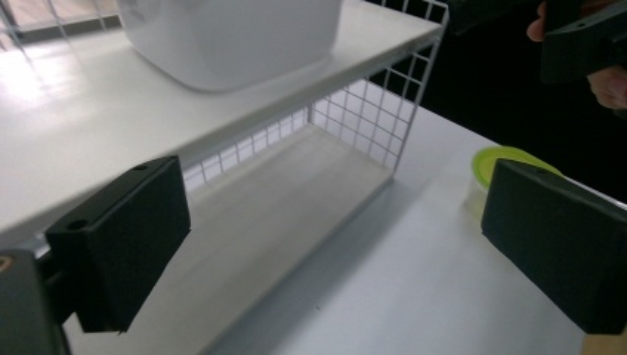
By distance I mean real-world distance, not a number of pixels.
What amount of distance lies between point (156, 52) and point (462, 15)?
0.201 meters

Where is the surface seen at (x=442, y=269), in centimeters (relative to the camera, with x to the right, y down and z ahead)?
(13.6, 9.7, 33.7)

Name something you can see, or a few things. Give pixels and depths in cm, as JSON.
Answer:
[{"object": "container", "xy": [222, 37], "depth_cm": 15.4}]

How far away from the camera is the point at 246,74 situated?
0.175 metres

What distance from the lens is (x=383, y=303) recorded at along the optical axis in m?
0.306

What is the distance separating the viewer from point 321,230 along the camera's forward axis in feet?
1.127

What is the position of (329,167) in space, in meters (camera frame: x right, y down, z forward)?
(0.020, -0.013, 0.416)

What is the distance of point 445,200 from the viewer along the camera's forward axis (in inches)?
16.18

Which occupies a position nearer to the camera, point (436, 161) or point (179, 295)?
point (179, 295)

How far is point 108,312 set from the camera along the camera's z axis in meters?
0.063

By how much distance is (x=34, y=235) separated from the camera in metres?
0.115

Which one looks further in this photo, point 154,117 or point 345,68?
point 345,68

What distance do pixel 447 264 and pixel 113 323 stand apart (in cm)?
34.0

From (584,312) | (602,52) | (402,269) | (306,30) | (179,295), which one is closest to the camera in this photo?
(584,312)

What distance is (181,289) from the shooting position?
285 mm

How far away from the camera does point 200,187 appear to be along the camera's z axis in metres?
0.375

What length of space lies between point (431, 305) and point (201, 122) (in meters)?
0.272

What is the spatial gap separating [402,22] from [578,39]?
19.0cm
